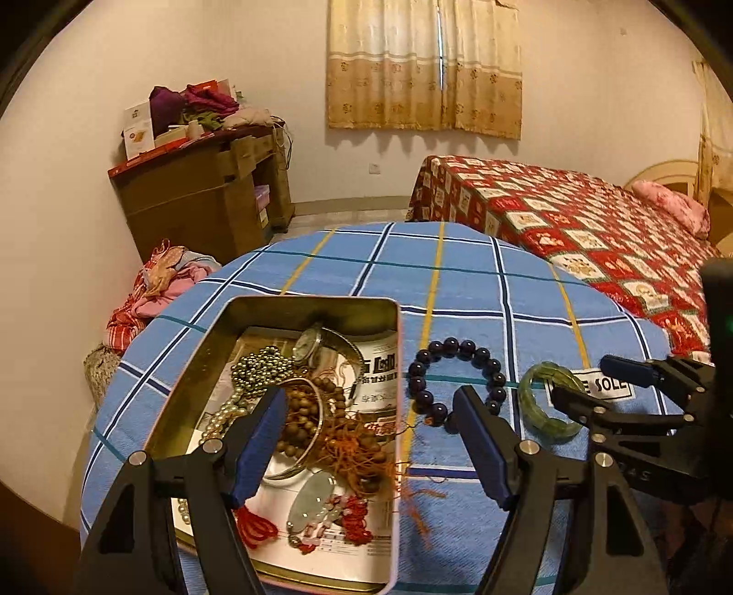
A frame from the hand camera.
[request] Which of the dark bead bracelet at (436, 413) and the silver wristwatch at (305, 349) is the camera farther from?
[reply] the silver wristwatch
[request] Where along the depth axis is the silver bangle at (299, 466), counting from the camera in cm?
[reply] approximately 14.4 cm
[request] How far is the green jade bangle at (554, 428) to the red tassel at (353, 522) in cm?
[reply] approximately 14.6 cm
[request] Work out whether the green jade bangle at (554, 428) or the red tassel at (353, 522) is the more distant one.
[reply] the green jade bangle
